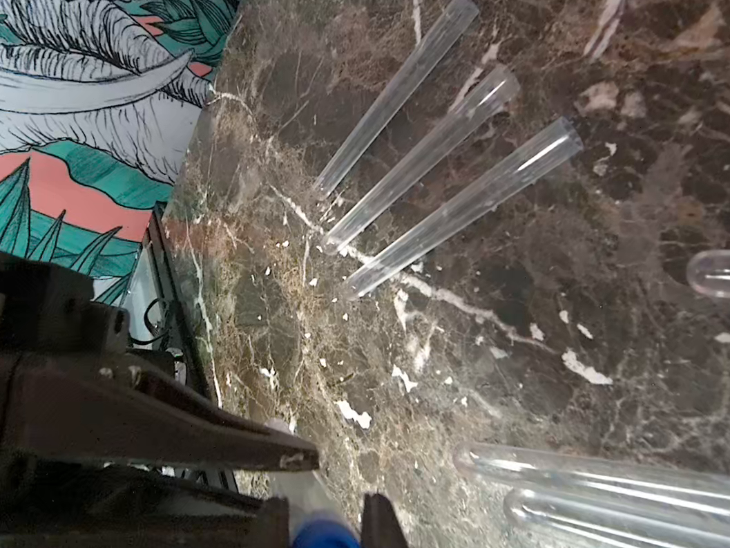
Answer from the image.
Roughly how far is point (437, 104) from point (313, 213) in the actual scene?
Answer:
123 mm
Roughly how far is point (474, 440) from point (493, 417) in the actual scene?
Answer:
14 mm
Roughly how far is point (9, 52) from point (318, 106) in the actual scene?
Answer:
414 mm
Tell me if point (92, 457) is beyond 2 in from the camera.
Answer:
Yes
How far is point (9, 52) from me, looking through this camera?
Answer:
492 mm
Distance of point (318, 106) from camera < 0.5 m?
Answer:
Yes
